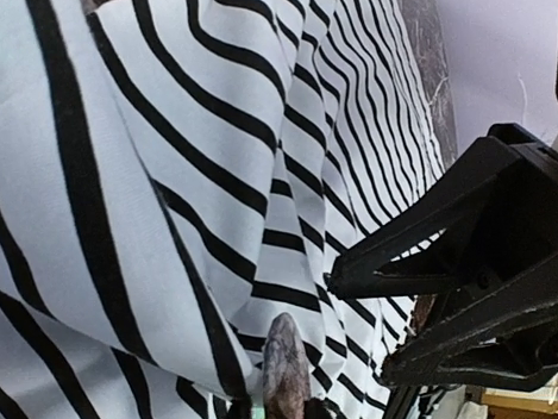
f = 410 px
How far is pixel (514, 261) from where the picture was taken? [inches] about 5.6 in
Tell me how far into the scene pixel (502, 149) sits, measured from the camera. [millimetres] about 131 mm
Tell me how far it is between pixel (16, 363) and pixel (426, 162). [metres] about 0.380 m
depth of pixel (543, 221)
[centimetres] about 12.4 cm
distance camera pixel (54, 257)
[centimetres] about 6.5 cm
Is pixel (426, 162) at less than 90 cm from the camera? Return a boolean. true
